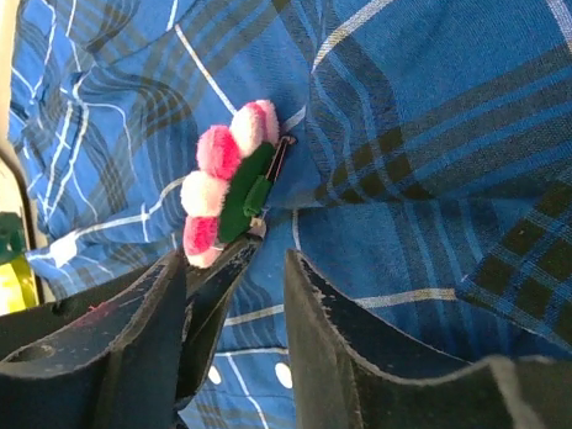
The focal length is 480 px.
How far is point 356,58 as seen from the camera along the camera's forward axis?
6.03 inches

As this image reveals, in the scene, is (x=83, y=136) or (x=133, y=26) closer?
(x=133, y=26)

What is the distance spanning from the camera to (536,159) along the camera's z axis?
0.117 meters

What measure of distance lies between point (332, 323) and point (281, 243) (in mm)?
118

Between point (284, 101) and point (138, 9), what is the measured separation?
0.319ft

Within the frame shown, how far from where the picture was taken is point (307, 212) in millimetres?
194

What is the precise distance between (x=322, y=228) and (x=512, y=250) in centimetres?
9.4

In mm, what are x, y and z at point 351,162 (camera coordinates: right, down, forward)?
(22, -17, 161)

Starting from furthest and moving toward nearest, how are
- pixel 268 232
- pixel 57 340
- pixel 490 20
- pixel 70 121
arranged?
pixel 70 121, pixel 268 232, pixel 490 20, pixel 57 340

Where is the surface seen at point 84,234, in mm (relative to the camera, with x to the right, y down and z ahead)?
(-148, 15, 345)

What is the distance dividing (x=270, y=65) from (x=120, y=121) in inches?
6.75

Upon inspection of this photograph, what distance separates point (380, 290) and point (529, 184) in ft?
0.225

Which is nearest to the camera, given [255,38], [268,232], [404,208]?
[404,208]

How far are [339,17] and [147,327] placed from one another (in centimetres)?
11.1

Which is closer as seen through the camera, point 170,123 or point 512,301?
point 512,301

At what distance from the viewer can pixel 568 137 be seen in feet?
0.364

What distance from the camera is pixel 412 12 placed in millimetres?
135

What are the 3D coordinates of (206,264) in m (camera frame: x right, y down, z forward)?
(-0.031, 0.019, 0.188)

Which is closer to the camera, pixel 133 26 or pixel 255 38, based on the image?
pixel 255 38

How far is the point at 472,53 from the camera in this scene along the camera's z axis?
0.128 meters

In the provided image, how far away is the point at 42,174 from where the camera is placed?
18.50 inches

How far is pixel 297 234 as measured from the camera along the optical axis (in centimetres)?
20.0

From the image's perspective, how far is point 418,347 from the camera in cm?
8.3
